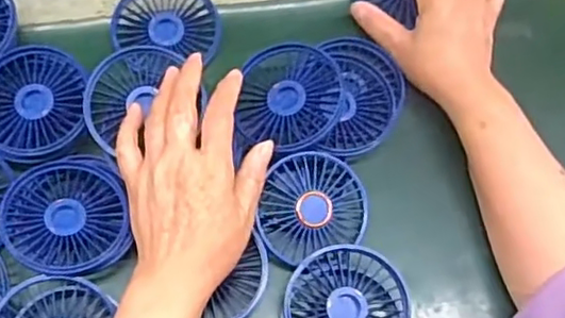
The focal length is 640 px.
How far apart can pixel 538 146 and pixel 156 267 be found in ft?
0.955

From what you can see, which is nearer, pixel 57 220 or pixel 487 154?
pixel 57 220

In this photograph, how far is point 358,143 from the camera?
1.665 feet

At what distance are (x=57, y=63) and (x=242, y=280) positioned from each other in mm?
218

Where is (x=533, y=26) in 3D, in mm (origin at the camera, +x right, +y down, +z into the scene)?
(215, -113, 590)

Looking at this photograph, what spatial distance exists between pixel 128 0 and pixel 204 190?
20.7 cm

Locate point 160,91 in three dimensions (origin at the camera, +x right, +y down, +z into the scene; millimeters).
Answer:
(-89, -48, 462)

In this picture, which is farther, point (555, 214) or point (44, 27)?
point (44, 27)

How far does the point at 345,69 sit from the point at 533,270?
210mm

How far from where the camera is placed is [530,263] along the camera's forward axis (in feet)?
1.557

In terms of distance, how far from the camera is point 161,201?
1.402 ft

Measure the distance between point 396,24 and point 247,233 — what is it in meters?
0.215

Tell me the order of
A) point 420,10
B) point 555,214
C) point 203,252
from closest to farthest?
point 203,252 → point 555,214 → point 420,10

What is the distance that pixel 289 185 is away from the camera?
48.3cm

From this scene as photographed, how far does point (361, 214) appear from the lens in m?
0.493

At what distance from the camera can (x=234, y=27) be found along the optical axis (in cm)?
54.5

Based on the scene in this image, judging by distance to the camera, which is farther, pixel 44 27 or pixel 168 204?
pixel 44 27

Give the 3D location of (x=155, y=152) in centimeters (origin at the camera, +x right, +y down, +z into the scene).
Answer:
(-8.8, -0.4, 44.0)

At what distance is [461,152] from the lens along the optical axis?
522 mm

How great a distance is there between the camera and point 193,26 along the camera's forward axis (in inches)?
21.28

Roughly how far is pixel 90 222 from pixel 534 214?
319mm

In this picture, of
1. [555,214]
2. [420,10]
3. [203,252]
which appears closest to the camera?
[203,252]

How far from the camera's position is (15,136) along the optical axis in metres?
0.467
